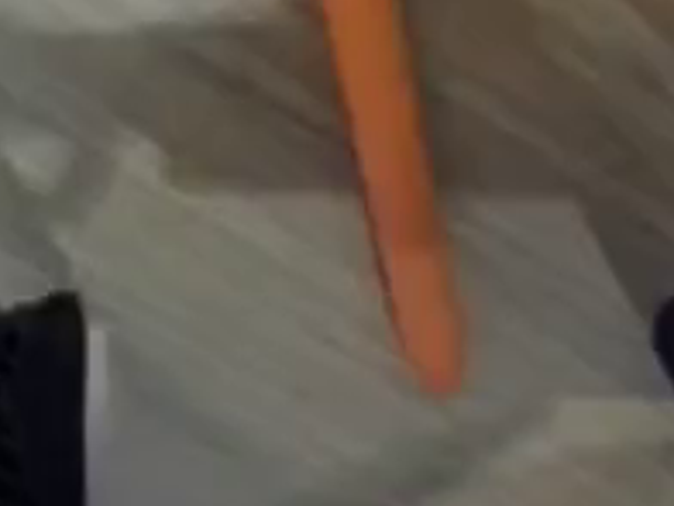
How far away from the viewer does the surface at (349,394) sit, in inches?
I'd say 8.9 inches.
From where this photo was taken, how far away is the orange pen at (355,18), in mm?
It's roughly 177 millimeters from the lens.
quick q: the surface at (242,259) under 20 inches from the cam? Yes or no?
Yes
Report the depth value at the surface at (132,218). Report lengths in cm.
Maybe 19.9 centimeters.
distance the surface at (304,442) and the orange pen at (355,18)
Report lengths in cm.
My estimate is 8.7 centimeters.
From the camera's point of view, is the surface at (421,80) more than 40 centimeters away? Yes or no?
No
